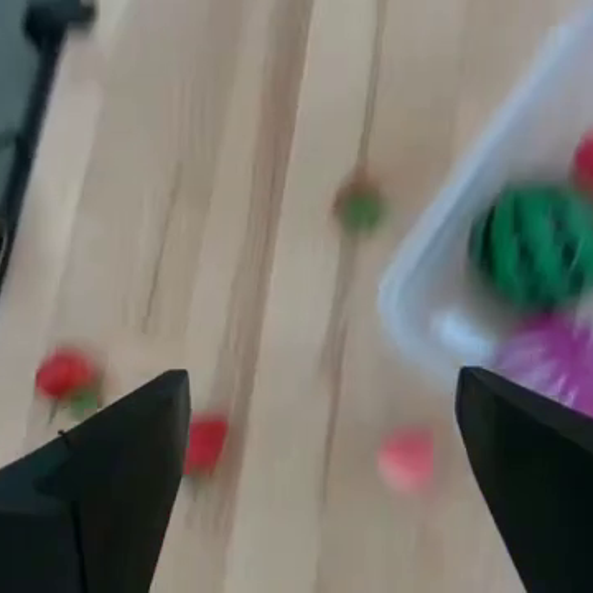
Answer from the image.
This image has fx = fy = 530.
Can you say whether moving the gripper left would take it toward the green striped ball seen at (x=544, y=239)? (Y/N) N
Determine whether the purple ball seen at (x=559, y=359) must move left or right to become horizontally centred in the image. left
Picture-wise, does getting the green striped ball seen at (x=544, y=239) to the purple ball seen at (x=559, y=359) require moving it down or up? down
